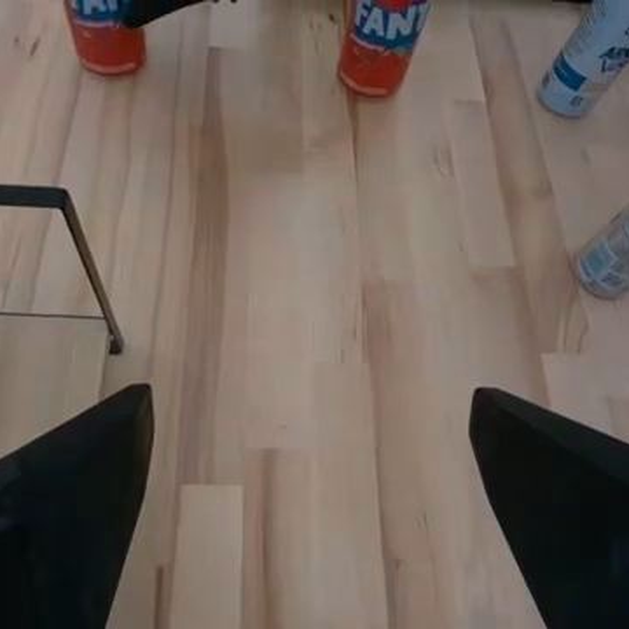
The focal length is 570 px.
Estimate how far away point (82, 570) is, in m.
0.07
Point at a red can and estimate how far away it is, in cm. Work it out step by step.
Position in the image: (380, 77)
Opposite edges: (345, 39), (412, 50)
Span in the image = √((412 − 345)² + (50 − 39)²) = 68 px
Physical span ≈ 6.0 cm
Distance from the camera = focal length × physical span / span in the image = 570 × 6.0 / 68 = 50.3 cm
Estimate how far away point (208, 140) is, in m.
0.51
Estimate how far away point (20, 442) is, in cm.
33.9
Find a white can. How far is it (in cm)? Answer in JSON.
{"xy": [619, 25], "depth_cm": 47.2}
